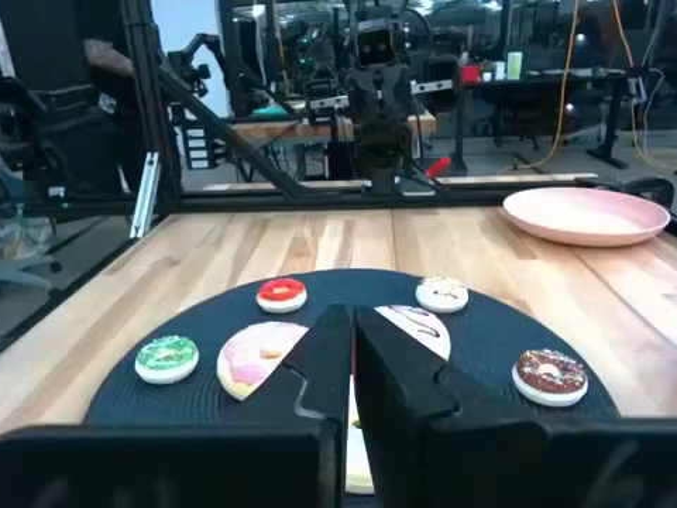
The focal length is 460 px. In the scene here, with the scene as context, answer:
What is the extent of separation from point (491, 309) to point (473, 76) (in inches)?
169.15

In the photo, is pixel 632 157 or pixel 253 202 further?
pixel 632 157

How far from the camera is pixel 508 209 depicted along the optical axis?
0.65m

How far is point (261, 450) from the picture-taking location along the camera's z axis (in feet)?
0.11

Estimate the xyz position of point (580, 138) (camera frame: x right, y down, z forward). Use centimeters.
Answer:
(253.0, -120.7, 492.4)

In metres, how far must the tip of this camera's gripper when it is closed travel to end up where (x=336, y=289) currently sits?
0.38

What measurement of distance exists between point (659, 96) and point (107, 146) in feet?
18.18

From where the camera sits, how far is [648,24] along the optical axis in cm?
429.8

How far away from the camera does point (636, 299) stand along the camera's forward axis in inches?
18.09

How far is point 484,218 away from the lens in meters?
0.69

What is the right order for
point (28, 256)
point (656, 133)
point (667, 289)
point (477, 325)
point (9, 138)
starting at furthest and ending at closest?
1. point (656, 133)
2. point (28, 256)
3. point (9, 138)
4. point (667, 289)
5. point (477, 325)

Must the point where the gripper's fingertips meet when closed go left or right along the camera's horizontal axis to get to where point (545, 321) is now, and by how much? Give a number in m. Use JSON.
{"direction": "right", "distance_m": 0.184}

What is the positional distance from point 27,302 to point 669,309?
2.73 meters

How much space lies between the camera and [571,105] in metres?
4.79

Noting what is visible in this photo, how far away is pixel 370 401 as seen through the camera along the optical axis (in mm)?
86

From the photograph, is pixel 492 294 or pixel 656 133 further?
pixel 656 133

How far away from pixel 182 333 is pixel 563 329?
0.34 m

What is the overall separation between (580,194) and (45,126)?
0.87 meters

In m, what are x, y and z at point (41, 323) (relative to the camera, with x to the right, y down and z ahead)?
(-0.306, 0.072, 0.452)

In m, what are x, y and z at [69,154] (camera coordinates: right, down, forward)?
(-0.493, -0.183, 0.808)

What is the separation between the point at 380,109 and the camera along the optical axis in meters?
0.54

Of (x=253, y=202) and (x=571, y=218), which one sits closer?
(x=571, y=218)

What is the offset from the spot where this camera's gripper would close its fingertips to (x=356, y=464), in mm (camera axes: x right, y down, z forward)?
(5, 99, 146)

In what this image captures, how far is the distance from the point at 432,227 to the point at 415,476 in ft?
2.01

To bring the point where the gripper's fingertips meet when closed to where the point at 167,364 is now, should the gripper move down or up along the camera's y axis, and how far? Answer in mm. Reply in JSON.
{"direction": "down", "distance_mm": 69}

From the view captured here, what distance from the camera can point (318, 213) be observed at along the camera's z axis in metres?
0.74

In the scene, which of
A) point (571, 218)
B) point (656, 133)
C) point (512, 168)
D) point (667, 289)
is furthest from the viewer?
point (656, 133)
